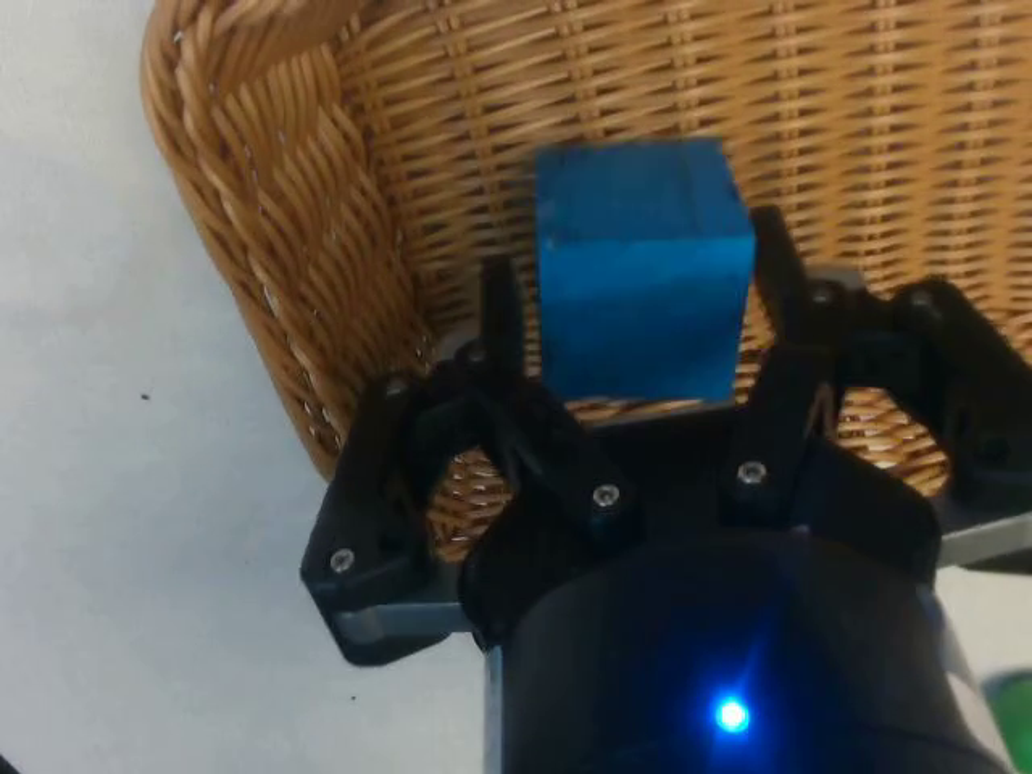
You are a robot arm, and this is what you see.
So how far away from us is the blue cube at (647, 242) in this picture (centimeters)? 21.3 centimeters
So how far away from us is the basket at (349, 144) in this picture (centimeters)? 25.9 centimeters
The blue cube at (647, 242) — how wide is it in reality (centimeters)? 4.6 centimeters
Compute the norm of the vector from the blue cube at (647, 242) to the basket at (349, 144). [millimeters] 92 millimeters
